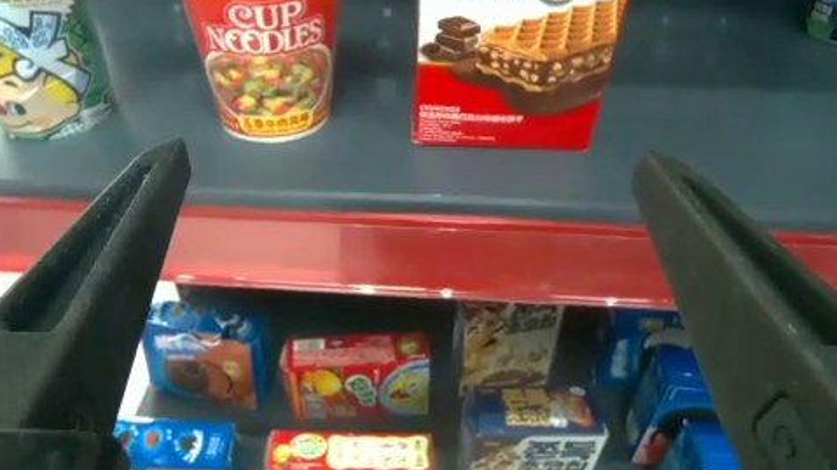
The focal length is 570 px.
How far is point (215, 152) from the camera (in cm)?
31.1
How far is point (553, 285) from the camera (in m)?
0.28
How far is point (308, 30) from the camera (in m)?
0.28
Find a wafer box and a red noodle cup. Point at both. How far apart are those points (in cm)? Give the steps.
Wafer box: pixel (532, 11), depth ≈ 26.9 cm
Red noodle cup: pixel (254, 25), depth ≈ 27.4 cm
Offset across the image ≈ 13.2 cm
Depth offset = 27.4 - 26.9 = 0.5 cm
Total distance = sqrt(offset across the image^2 + depth offset^2) = sqrt(13.2^2 + 0.5^2) = 13.2 cm
